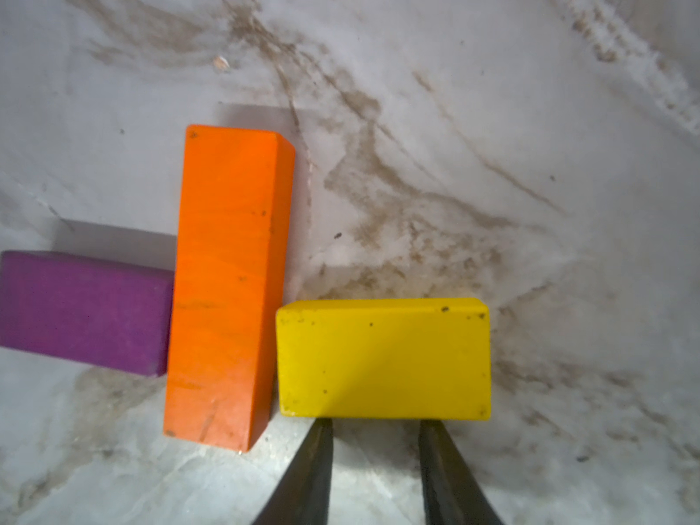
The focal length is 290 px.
gripper to the purple block seen at <78, 309> move?? left right up down fwd back
(in cm) Reply in plain English.
=> You'd move 9.3 cm to the left, 3.5 cm up and 1.1 cm forward.
What two moves in the plane normal to the approach direction would put the TCP in line with the orange block seen at <239, 162>? (in cm) Reply in plain English.
=> It needs 4.0 cm to the left and 7.3 cm up.
Homework: in the wrist camera image, how far above or below the gripper axis is the yellow block seen at <390, 358>? (in cm) Reply in plain English.
=> Moving 2.9 cm up aligns it.
